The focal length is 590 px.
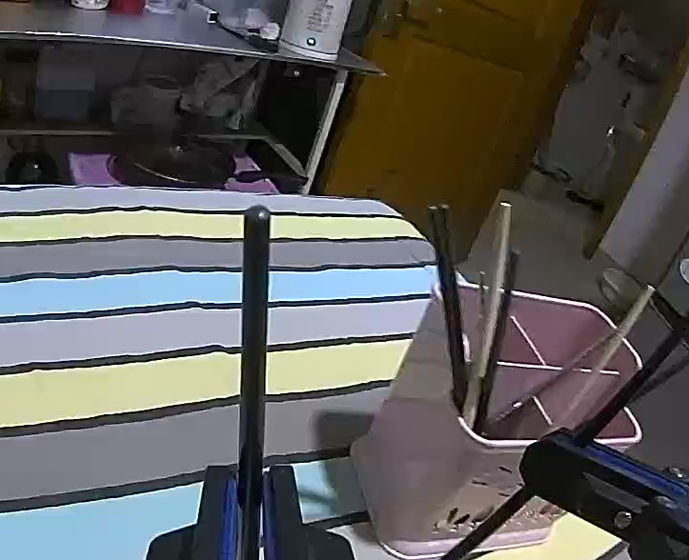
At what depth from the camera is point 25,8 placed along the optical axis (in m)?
1.10

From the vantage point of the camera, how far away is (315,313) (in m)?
0.51

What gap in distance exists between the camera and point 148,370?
0.38 m

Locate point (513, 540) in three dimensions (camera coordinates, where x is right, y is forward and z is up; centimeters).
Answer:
(12.1, 36.3, -17.4)

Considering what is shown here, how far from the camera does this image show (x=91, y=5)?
48.12 inches

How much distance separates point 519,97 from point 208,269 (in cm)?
174.1

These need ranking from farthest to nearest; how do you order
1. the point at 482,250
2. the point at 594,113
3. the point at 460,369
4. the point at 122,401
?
the point at 594,113 → the point at 482,250 → the point at 122,401 → the point at 460,369

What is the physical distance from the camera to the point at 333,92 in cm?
142.2

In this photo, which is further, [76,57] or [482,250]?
[482,250]

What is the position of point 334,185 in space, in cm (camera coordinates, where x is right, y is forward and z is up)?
(-2.5, 173.1, 28.2)

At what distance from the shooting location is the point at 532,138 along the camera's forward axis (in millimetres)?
3311

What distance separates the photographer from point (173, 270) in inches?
19.23

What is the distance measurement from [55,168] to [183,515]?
1.38 metres

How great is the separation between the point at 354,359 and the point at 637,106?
404.4cm

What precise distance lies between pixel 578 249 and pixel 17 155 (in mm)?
2823

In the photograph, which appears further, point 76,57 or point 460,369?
point 76,57

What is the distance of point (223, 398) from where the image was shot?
385mm

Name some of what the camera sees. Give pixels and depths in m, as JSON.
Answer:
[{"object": "pink divided utensil holder", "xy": [437, 475], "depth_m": 0.301}, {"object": "steel counter", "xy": [118, 32], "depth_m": 1.077}, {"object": "black chopstick", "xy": [256, 332], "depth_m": 0.099}]
